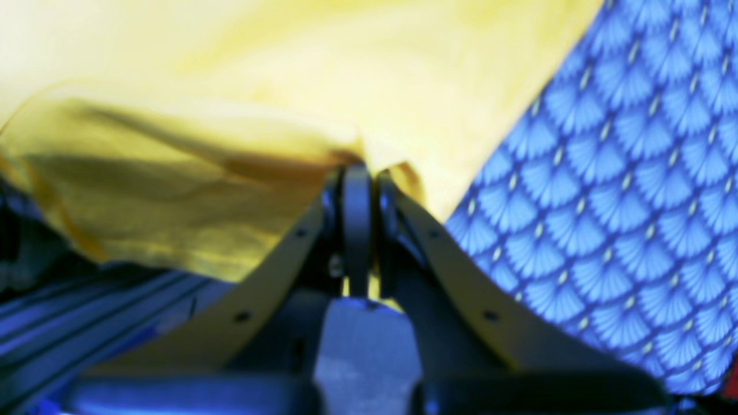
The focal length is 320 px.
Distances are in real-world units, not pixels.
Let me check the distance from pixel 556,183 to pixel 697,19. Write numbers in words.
Eleven centimetres

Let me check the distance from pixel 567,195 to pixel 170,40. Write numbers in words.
Twenty-two centimetres

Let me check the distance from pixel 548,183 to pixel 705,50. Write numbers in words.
Ten centimetres

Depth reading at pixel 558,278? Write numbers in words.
Eighteen centimetres

